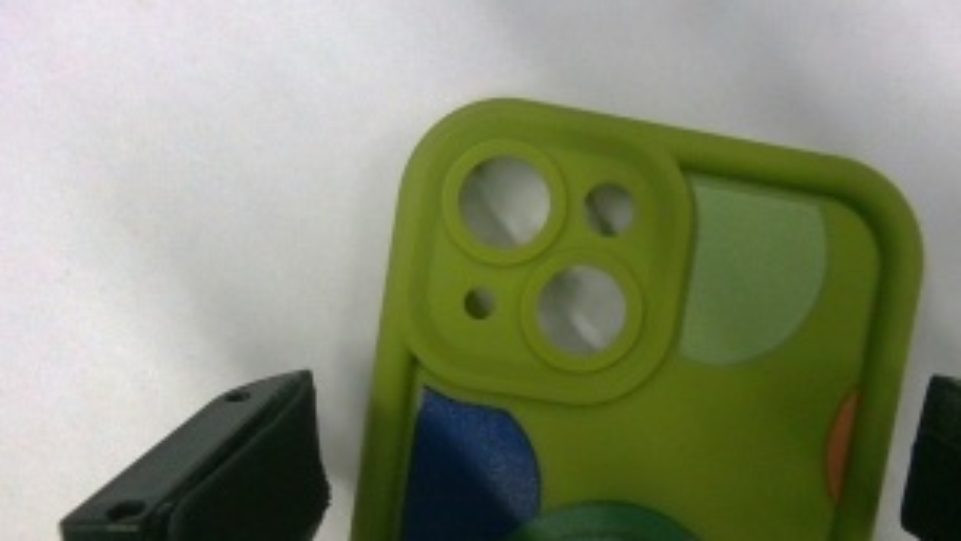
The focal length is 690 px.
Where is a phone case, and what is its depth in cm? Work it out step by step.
Pixel: (652, 283)
Edges: (371, 417), (881, 490)
Size in pixels = √((881 - 371)² + (490 - 417)²) = 515 px
Real size ≈ 7.5 cm
Depth = focal length · real size / size in pixels = 690 · 7.5 / 515 = 10.0 cm
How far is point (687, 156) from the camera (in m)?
0.095
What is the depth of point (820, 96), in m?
0.108
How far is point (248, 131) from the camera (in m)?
0.105
